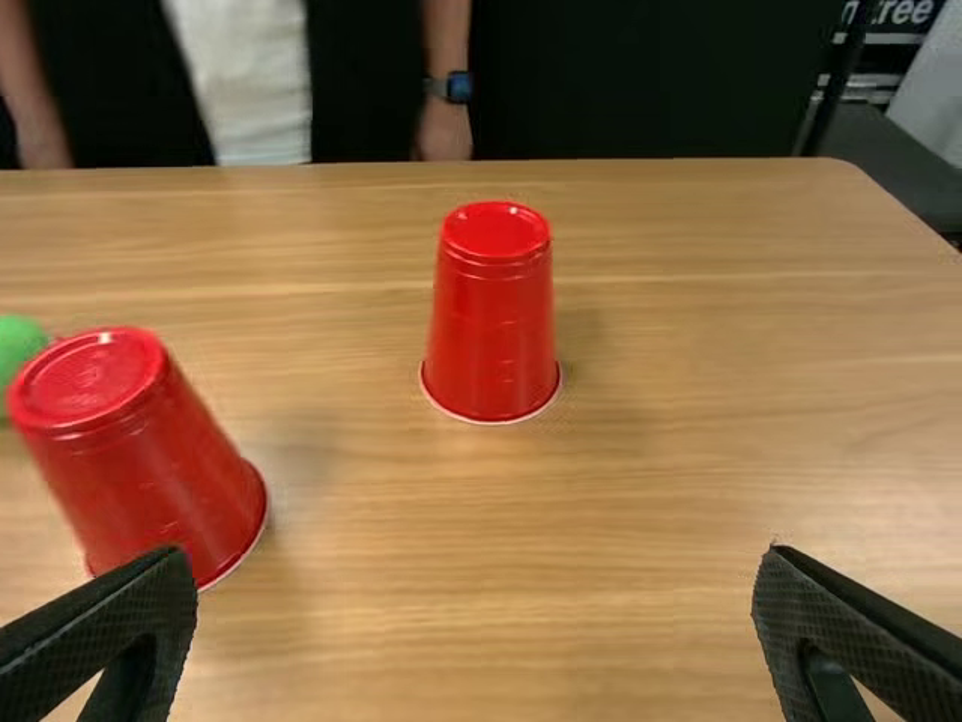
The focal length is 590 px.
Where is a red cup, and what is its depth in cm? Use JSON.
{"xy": [145, 474], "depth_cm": 24.7}
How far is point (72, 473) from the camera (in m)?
0.236
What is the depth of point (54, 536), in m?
0.316
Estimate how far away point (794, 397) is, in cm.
38.9
